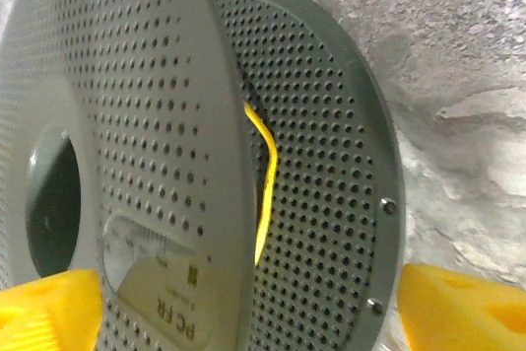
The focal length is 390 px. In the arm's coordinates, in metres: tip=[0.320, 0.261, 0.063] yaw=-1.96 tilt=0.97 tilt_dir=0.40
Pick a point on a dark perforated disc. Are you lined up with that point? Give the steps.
Dark perforated disc: pixel (328, 263)
Spot straight below the gripper: (348, 265)
Error right in the image ≈ -0.008 m
Error up in the image ≈ 0.000 m
Image right, in the arm's axes = (cos(yaw), sin(yaw)) = (cos(-1.96), sin(-1.96)) = (-0.379, -0.925)
Image up, in the arm's axes = (-sin(yaw), cos(yaw)) = (0.925, -0.379)
Move = error right × image right + error up × image up = -0.008 × (-0.379, -0.925) + 0.000 × (0.925, -0.379) = (0.003, 0.007) m
New position = tip + move = (0.320, 0.261) + (0.003, 0.007) = (0.323, 0.268) m
Distance to move = √(0.003² + 0.007²) = 0.008 m
Lined up (within 0.02 m)? 0.008 < 0.02, so yes
